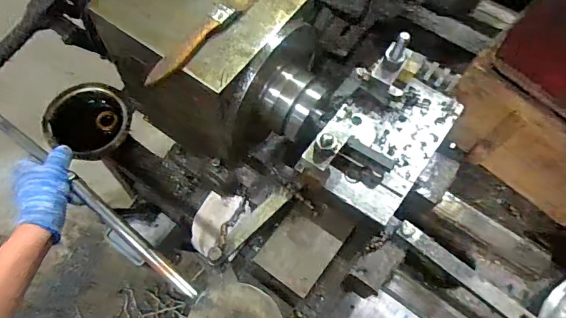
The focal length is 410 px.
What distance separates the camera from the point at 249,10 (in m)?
0.412

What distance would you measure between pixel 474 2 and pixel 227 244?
46.2 cm

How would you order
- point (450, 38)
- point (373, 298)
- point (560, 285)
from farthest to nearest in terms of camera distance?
point (450, 38)
point (373, 298)
point (560, 285)

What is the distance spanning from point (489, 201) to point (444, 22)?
35.3 centimetres

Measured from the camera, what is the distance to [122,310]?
1.220 m

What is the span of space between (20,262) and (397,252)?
1.352 feet

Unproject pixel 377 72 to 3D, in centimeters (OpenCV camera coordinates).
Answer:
(10.1, -9.3, 47.2)

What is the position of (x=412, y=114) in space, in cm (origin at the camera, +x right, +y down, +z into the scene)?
(14.6, -5.0, 49.1)

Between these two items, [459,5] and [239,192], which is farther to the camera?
[459,5]

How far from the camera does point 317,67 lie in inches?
28.29

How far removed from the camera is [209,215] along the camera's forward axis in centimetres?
63.3

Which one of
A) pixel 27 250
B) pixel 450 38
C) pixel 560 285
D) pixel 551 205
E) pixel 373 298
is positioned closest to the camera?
pixel 27 250

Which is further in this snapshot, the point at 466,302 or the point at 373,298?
the point at 373,298

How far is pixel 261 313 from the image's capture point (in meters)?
0.411

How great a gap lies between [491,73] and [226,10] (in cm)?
36.0

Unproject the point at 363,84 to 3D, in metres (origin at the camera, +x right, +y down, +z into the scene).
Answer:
(0.091, -0.084, 0.490)

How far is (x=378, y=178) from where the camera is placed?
0.451 meters

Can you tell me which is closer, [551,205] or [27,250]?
[27,250]

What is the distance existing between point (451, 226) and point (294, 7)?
1.074 ft

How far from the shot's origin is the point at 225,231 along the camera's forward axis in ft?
1.460

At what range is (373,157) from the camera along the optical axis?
0.460m

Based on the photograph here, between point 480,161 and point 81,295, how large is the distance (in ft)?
3.782

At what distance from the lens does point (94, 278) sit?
123.2 cm
